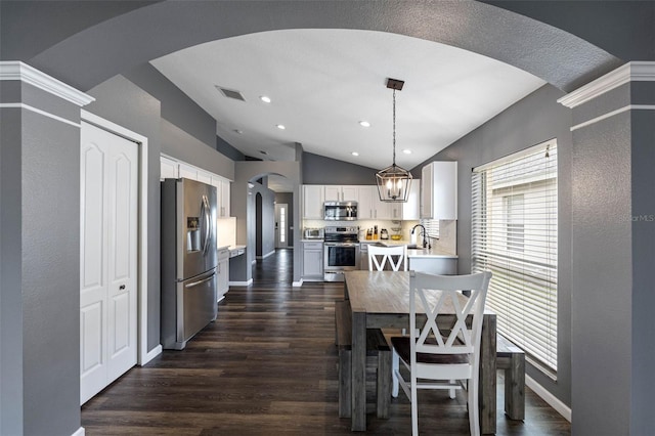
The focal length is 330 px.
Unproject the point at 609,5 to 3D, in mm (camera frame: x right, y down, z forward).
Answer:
(1245, -938, 1461)

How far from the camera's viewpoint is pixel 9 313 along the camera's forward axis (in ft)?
5.15

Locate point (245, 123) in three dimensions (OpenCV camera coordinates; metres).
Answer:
(-1.44, -1.65, 5.77)

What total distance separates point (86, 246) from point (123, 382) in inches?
47.5

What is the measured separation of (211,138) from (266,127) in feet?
3.35

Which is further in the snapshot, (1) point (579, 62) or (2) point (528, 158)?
(2) point (528, 158)

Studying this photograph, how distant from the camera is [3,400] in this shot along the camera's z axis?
1569 millimetres

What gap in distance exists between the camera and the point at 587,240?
1.65 meters

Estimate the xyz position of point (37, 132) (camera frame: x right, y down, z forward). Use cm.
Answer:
(-142, -42, 162)

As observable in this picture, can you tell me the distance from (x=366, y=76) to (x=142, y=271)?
107 inches

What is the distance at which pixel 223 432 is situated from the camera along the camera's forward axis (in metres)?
2.12

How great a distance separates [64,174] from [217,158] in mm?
3943

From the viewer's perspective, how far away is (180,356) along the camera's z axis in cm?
327

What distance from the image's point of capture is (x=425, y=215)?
4.84m

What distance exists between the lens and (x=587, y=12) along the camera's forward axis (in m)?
1.46

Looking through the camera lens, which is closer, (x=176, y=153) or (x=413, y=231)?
(x=176, y=153)

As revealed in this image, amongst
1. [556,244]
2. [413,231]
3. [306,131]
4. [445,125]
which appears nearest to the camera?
[556,244]

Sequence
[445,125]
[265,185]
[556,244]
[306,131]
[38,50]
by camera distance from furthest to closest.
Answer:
[265,185] > [306,131] > [445,125] > [556,244] > [38,50]

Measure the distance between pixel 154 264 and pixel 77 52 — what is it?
2108mm

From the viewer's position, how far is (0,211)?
61.4 inches

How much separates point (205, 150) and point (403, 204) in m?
3.76

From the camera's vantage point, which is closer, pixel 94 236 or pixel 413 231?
pixel 94 236

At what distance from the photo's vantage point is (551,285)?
99.0 inches
